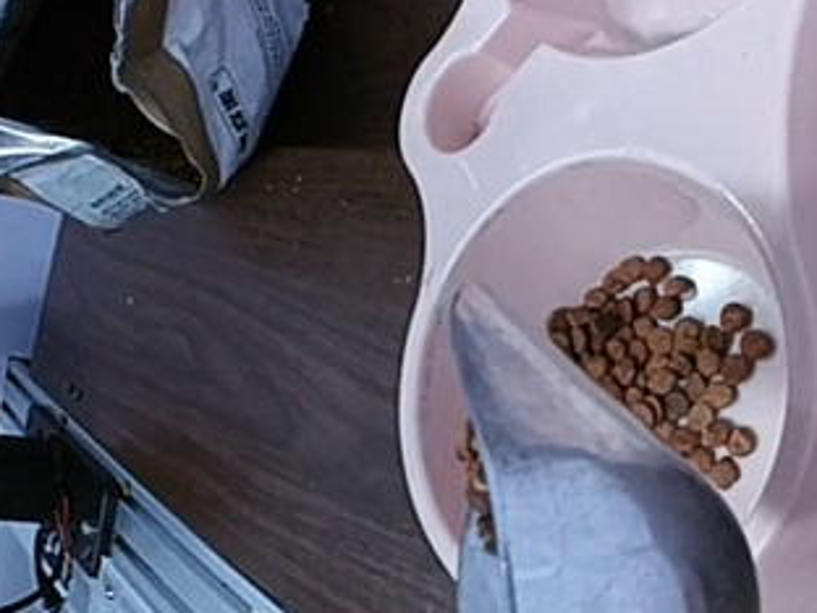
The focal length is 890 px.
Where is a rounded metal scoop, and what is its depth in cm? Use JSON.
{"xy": [608, 606], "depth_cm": 9.4}
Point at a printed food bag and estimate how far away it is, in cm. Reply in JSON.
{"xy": [79, 77], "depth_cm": 35.4}
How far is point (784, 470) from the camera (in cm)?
18.5
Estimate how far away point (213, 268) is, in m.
0.481
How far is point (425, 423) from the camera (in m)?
0.268
